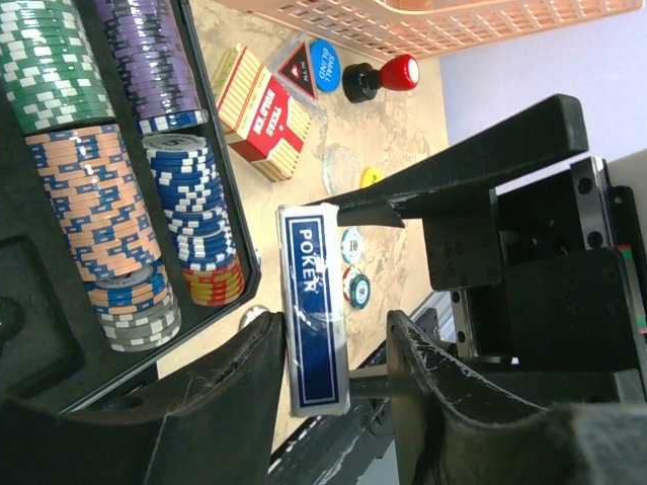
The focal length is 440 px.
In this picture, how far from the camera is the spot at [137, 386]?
24 cm

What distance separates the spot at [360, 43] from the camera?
46 cm

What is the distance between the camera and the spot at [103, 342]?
22 cm

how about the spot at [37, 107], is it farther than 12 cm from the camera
yes

